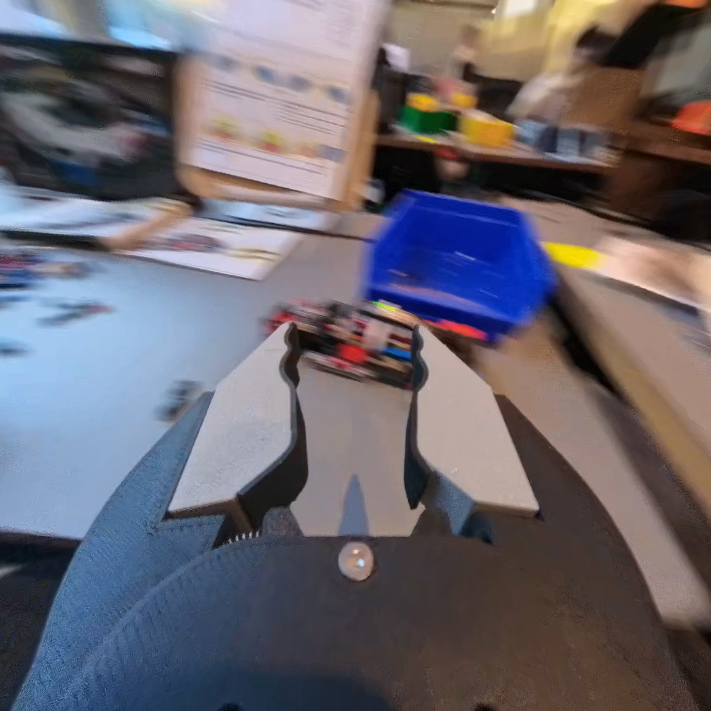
i need the depth for the point at <341, 78>
I need it in centimetres. Tell me briefly. Answer: Depth: 53.9 cm.
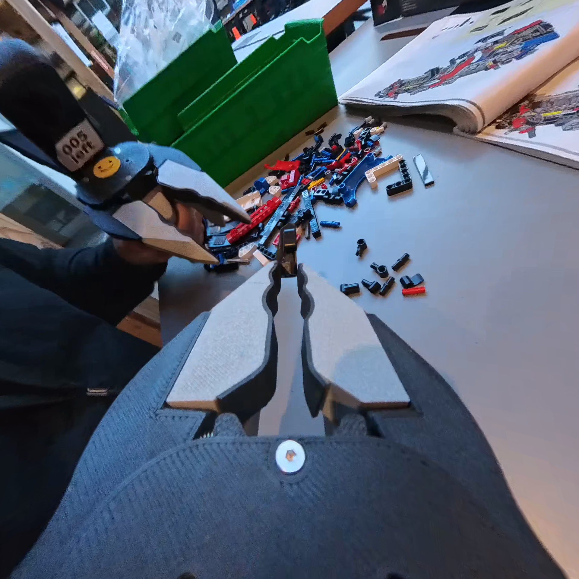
i need the depth for the point at <566, 17>
I need it in centimetres. Tell me briefly. Answer: Depth: 20.7 cm.
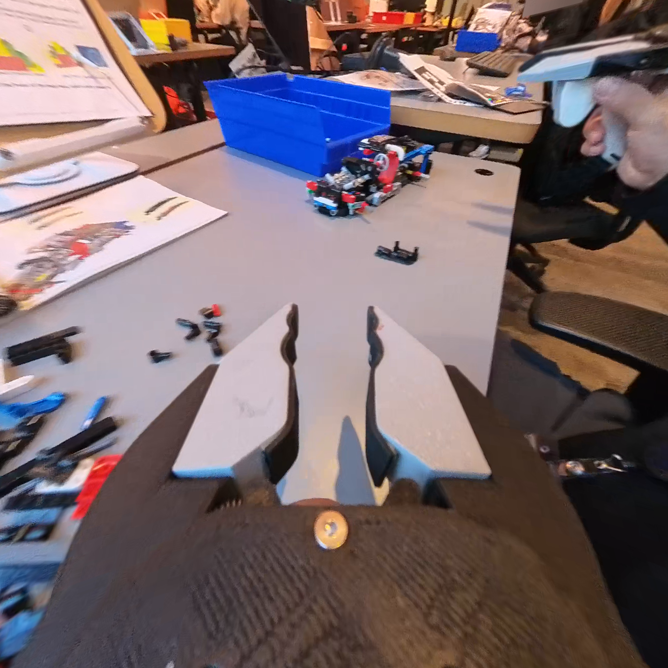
i need the depth for the point at <376, 620>
I need it in centimetres. Tell me briefly. Answer: Depth: 4.0 cm.
